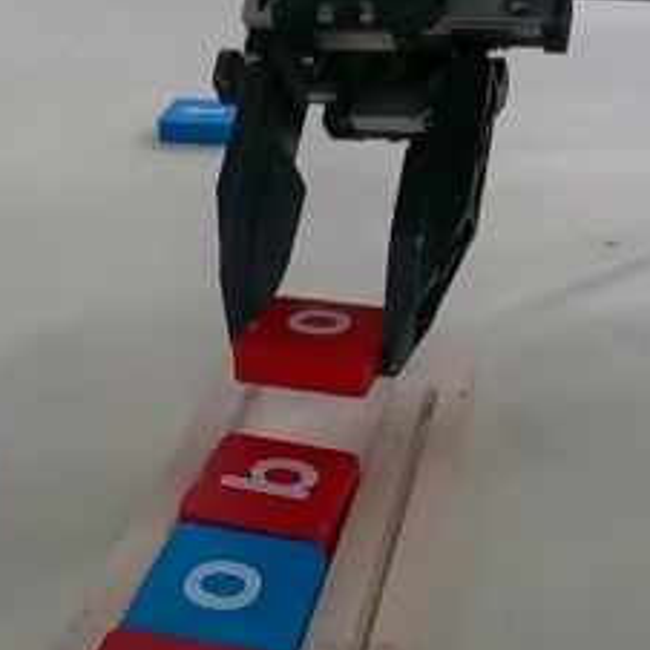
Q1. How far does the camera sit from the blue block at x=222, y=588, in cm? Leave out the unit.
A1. 19.5

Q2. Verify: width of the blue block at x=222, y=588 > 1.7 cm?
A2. yes

